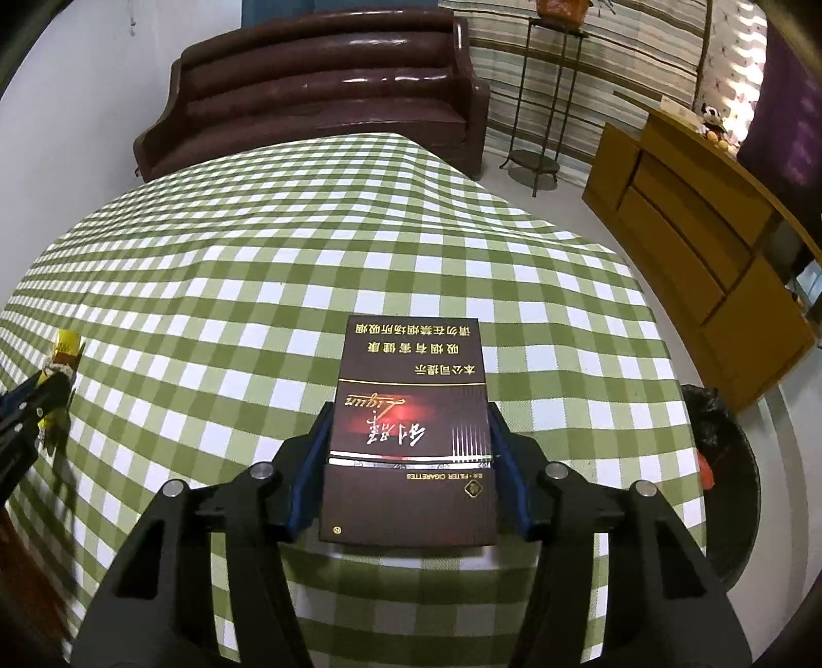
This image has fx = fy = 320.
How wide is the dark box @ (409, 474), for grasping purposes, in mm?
52 mm.
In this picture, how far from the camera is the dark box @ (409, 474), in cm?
9.1 cm.
